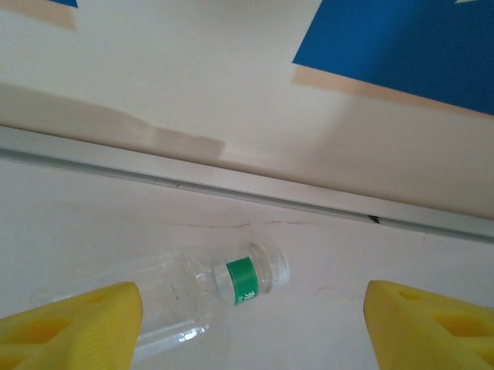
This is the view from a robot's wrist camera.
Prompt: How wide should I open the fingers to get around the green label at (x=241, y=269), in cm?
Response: 1.7 centimeters

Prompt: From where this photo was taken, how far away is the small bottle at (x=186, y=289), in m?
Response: 0.241 meters

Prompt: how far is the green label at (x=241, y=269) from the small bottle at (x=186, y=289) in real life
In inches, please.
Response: 2.2 inches

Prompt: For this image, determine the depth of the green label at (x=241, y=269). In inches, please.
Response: 8.5 inches

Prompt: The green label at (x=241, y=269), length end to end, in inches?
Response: 1.2 inches

